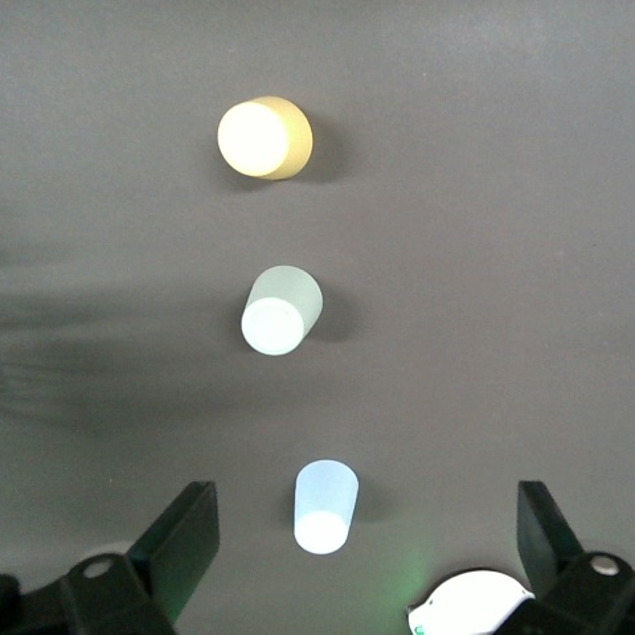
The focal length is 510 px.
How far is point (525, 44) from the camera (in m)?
0.472
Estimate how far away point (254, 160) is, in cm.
41.3
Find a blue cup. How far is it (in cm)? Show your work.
Position in the image: (324, 507)
Opposite edges: (326, 459), (326, 553)
Apparent size = 553 − 459 = 94 px
Actual size ≈ 10.6 cm
Depth = focal length × actual size / apparent size = 510 × 10.6 / 94 = 57.5 cm
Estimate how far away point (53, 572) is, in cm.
65.0
